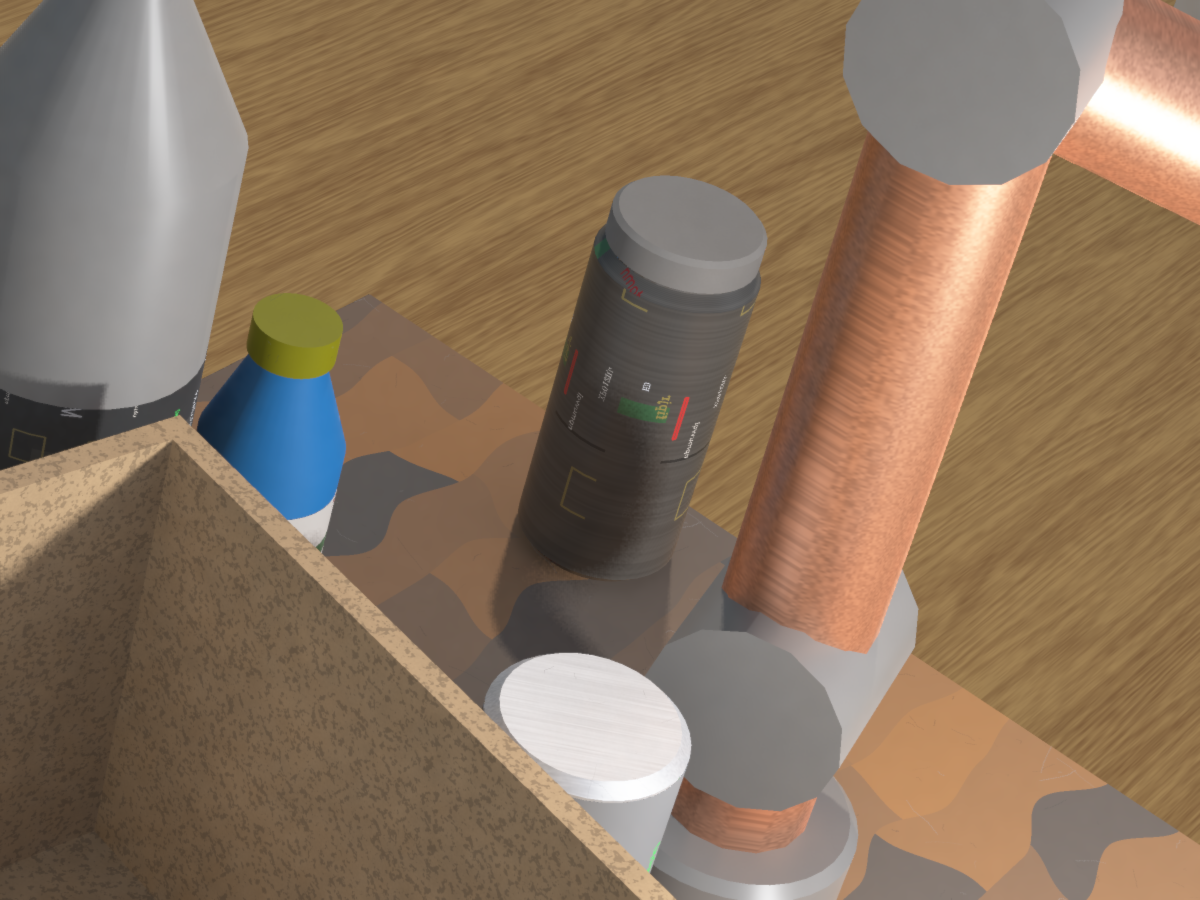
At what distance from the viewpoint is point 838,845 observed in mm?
1102

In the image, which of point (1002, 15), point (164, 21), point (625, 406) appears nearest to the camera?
point (1002, 15)

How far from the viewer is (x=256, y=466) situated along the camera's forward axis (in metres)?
1.06

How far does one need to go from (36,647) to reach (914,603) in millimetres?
297

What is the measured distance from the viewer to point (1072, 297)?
3.08 meters

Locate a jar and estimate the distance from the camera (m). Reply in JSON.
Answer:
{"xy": [642, 377], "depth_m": 1.178}

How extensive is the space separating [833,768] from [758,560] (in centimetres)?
7.2

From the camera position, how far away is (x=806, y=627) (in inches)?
40.50

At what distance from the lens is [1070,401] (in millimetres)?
2935

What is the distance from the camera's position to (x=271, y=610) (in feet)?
3.13

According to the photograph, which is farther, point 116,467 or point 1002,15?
point 116,467

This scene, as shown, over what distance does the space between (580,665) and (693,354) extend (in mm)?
199

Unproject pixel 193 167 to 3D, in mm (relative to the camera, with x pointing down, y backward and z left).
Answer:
(-85, -962, 122)

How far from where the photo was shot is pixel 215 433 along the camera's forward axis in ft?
3.49

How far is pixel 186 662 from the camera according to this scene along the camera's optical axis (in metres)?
1.00

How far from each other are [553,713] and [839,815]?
167 millimetres

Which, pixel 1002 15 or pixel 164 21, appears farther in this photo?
pixel 164 21

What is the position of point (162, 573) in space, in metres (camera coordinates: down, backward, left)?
(0.038, -0.995, 0.136)
